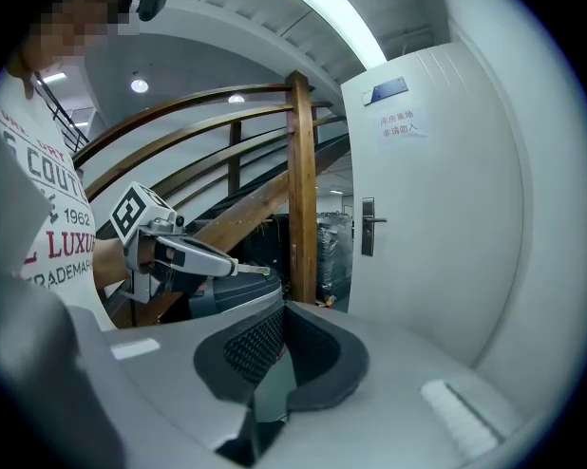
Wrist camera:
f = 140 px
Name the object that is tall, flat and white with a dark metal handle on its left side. It is a door.
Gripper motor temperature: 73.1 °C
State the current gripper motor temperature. 73.1 °C
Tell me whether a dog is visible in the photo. No, there is no dog in the photo.
in the picture how much farther away the wooden post at 301,192 is than the point at 356,198
Measure in mm. A rough figure will do. Answer in JSON. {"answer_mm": 151}
Along the viewing direction, how far away is the point at 217,192? Measure in mm. A rough figure will do. Answer in JSON. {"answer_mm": 1875}
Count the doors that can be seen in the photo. There is one door.
What distance is there between the point at 356,198 and the wooden post at 301,192? Measure in mm. A rough figure will do. Answer in JSON. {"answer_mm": 375}
